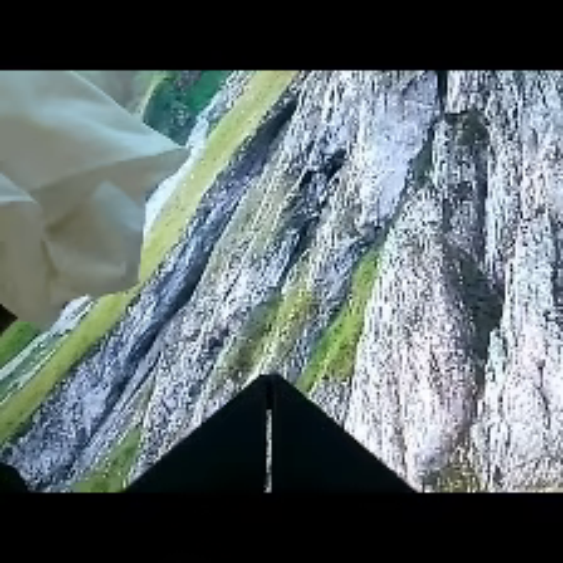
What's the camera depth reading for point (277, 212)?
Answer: 42.7 centimetres
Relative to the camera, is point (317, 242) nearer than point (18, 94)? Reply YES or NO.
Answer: NO
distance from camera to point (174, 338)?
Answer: 44.4 centimetres
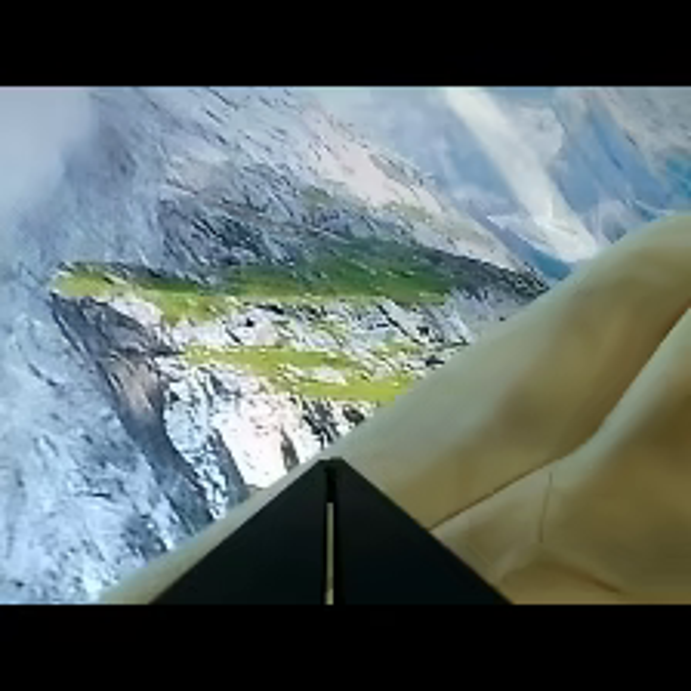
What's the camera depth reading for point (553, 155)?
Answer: 42.6 centimetres
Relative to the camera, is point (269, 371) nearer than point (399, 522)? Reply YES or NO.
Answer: NO
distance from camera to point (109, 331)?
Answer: 33.9 centimetres
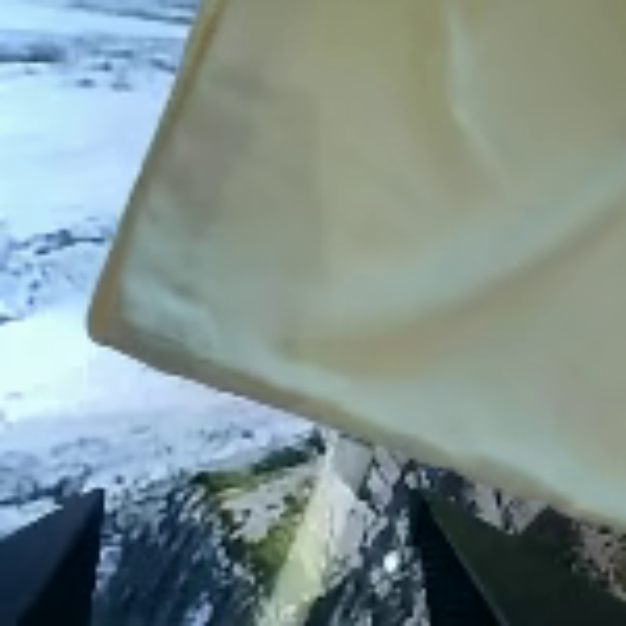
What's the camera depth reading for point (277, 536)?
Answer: 27.4 centimetres
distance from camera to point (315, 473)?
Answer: 28.1 centimetres
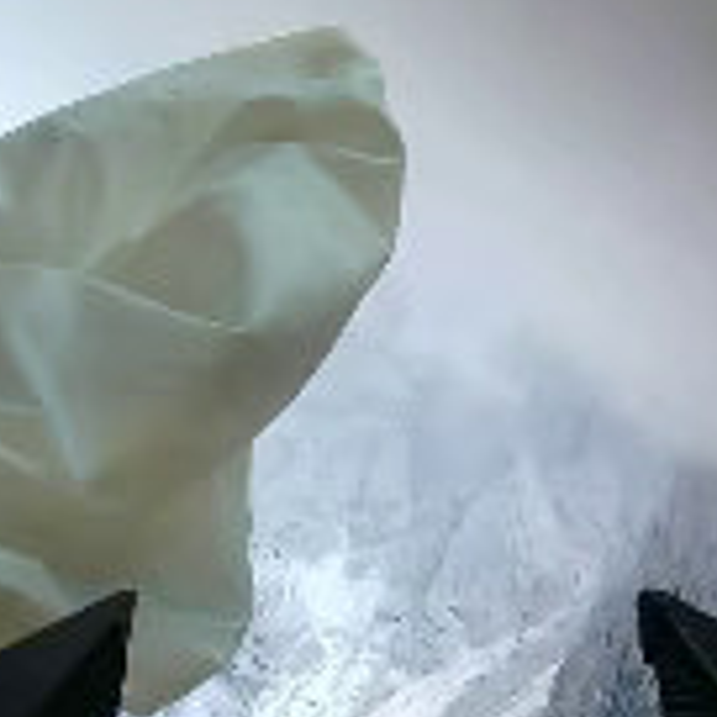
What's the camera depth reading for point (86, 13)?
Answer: 59.7 centimetres
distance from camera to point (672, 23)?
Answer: 72.1 centimetres
